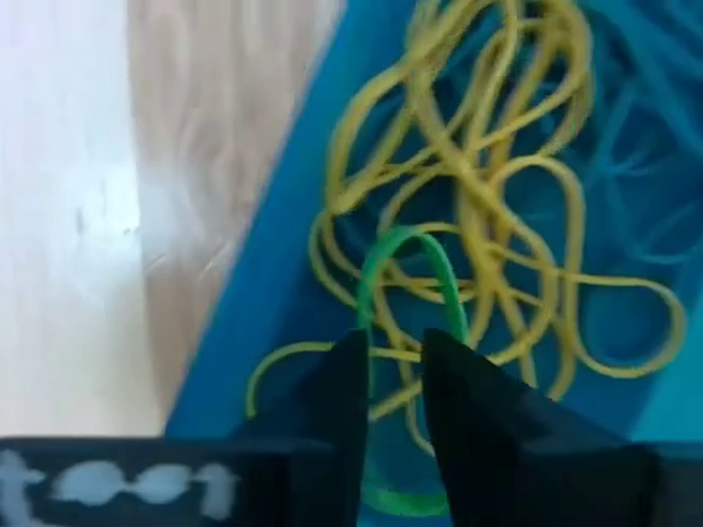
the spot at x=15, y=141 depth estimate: 0.116 m.
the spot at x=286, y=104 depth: 0.120 m.
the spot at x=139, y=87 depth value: 0.117 m.
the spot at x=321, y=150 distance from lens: 0.119 m.
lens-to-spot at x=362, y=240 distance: 0.120 m.
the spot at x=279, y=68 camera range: 0.119 m.
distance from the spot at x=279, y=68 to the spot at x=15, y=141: 0.067 m.
